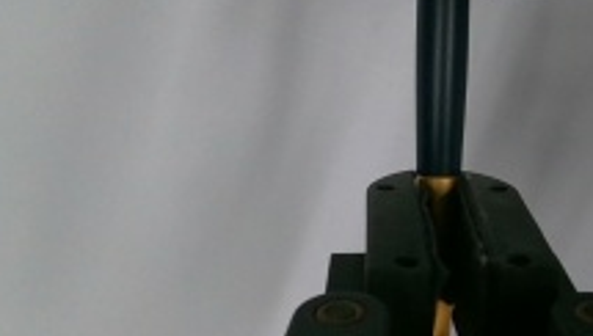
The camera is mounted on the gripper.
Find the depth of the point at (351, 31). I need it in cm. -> approximately 16.5 centimeters
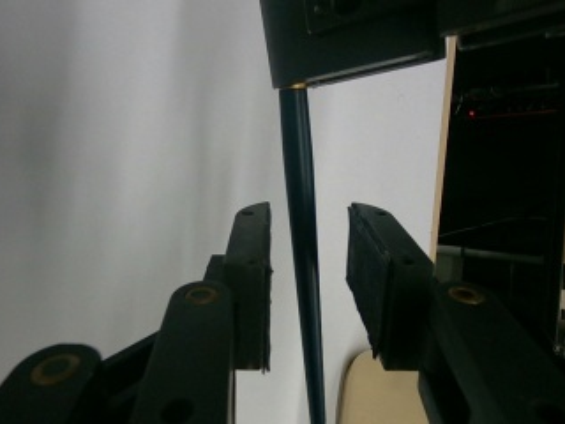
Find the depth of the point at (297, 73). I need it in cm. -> approximately 8.5 centimeters
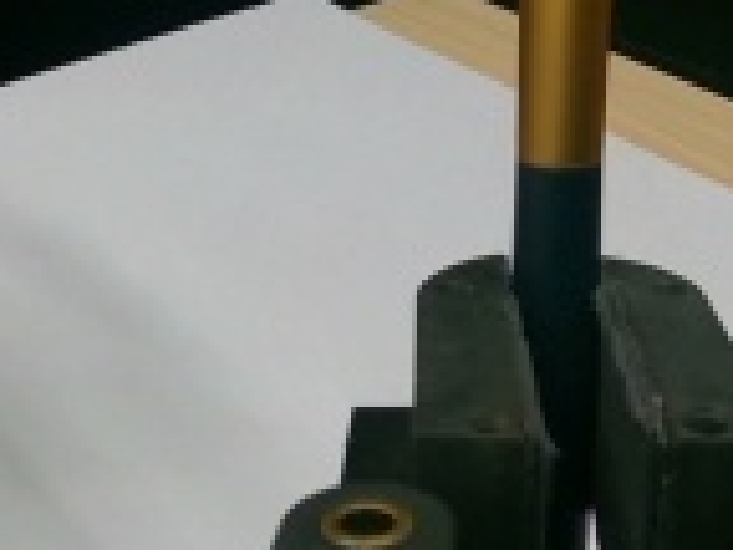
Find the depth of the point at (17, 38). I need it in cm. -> approximately 131.6 centimeters
